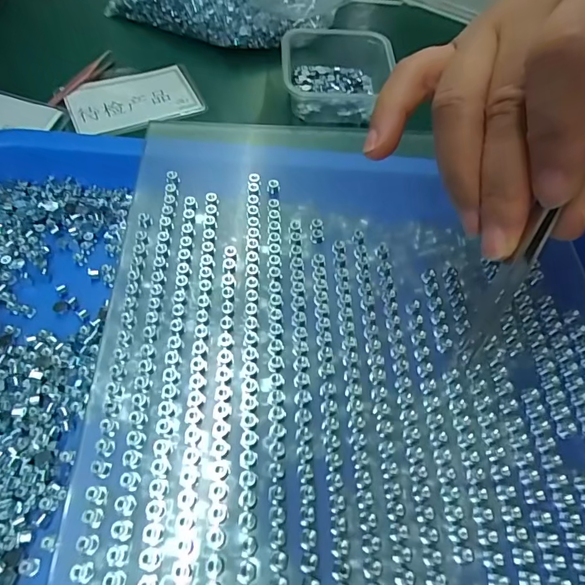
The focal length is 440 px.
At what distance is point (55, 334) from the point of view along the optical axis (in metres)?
0.217

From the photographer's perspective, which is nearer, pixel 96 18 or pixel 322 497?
pixel 322 497

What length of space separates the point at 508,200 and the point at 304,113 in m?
0.211

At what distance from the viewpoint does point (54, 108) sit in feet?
0.997

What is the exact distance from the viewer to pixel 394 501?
158mm

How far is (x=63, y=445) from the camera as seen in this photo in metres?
0.193

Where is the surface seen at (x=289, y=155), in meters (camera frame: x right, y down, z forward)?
(-0.002, -0.078, 0.250)

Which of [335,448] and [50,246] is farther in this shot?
[50,246]

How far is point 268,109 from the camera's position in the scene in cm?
39.0

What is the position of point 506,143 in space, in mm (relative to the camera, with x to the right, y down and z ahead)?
(66, -46, 137)

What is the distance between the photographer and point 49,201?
0.826 feet

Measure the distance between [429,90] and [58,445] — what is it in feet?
0.689

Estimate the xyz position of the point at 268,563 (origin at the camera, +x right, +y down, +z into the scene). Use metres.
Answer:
(-0.008, 0.089, 0.145)

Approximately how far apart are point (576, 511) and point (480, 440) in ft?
0.127

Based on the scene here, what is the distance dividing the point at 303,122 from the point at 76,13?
0.770 ft

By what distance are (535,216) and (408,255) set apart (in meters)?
0.114

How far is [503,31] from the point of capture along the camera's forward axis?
0.140m

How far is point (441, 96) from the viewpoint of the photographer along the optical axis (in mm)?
146

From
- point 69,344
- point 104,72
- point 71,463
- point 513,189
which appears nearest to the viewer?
point 513,189

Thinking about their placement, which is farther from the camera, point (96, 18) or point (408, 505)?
point (96, 18)

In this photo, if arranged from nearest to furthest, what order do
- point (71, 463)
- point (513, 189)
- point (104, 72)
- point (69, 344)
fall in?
point (513, 189), point (71, 463), point (69, 344), point (104, 72)

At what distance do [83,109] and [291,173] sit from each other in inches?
6.56

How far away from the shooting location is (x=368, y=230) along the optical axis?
0.852 feet
